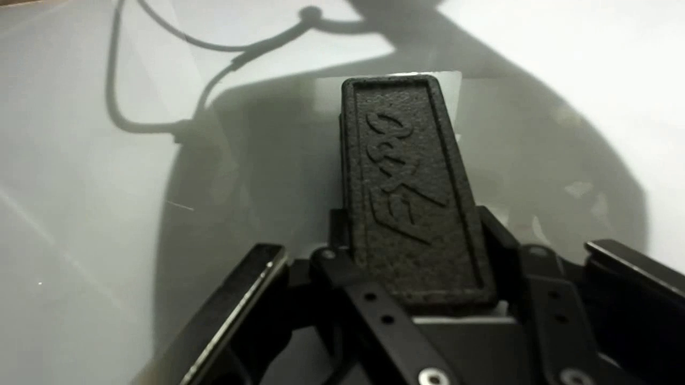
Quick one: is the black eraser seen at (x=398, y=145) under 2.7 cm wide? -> no
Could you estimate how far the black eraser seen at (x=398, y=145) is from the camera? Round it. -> 0.17 m
